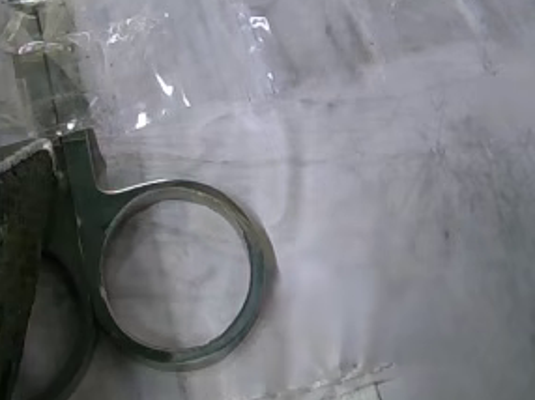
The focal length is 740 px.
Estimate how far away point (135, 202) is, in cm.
9.9
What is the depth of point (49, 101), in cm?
10.8
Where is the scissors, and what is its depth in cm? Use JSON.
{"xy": [92, 212], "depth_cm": 9.8}
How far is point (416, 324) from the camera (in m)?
0.09
